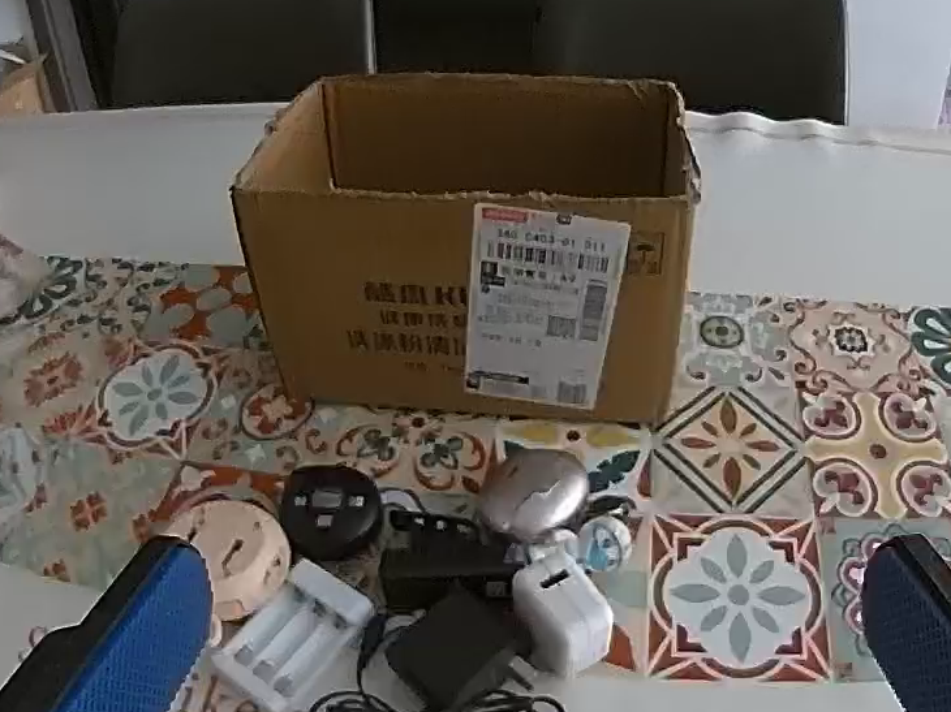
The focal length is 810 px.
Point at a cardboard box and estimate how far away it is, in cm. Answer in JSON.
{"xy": [426, 225], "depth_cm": 38.6}
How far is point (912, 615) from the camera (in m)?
0.093
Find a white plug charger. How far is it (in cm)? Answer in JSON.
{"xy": [556, 602], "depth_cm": 33.2}
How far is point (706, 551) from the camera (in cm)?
40.1
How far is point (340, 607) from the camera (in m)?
0.362
